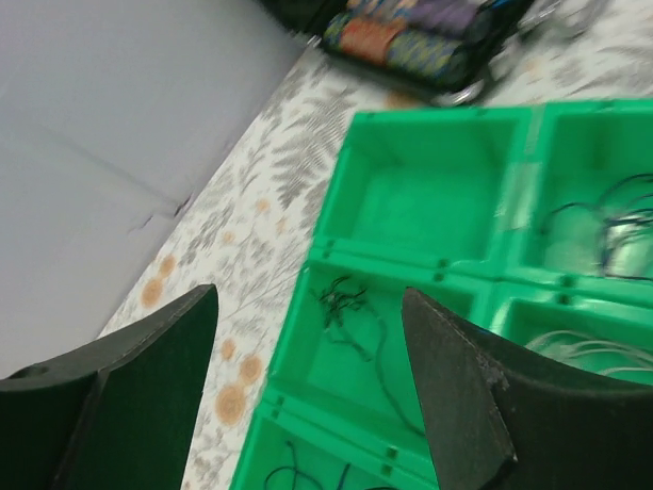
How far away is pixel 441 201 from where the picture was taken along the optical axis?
370mm

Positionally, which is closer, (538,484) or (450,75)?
(538,484)

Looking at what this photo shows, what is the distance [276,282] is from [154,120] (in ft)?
0.79

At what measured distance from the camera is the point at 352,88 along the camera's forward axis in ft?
1.56

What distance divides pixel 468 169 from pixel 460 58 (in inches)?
4.05

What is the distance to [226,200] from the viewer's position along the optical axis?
0.52 meters

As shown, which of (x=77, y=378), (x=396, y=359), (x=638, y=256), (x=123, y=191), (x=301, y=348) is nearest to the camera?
(x=77, y=378)

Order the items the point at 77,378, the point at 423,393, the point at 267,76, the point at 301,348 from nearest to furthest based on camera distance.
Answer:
the point at 77,378
the point at 423,393
the point at 301,348
the point at 267,76

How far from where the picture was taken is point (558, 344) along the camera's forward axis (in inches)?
11.06

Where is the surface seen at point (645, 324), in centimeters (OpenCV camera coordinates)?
(15.9, 4.0, 21.0)

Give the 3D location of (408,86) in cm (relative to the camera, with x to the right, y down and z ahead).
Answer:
(7.7, -14.9, 39.5)

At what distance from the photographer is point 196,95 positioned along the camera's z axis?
499mm

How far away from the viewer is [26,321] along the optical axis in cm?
49.8

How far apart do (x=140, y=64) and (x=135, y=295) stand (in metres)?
0.29

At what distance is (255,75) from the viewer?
0.53 m

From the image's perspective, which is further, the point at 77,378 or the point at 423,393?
the point at 423,393

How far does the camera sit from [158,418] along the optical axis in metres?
0.10

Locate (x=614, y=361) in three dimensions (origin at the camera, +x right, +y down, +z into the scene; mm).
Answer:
(182, 74, 267)

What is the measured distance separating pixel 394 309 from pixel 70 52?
396 mm

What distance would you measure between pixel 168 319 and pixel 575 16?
42.4 cm

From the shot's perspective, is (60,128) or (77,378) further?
(60,128)

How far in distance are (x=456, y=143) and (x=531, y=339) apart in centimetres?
15.5

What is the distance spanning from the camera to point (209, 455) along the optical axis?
16.12 inches
